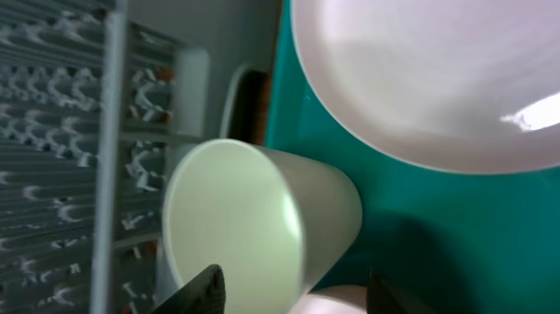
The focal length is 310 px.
Operator: A puck slides from the teal tray @ (483,242) horizontally toward the left border of the image. Will it go over the image's central vertical line?
Robot: Yes
Operator: Suppose another picture is butted against this photo's right edge. Is the plate @ (456,81) nearer that shared border than the opposite edge?
Robot: Yes
